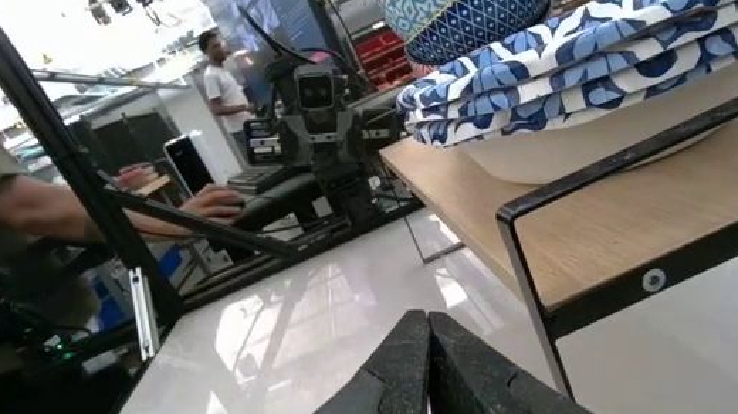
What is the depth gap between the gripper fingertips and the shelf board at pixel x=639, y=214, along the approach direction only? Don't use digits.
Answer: sixty millimetres
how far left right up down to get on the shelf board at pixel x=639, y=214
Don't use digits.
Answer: seventy-nine millimetres right and eleven millimetres up
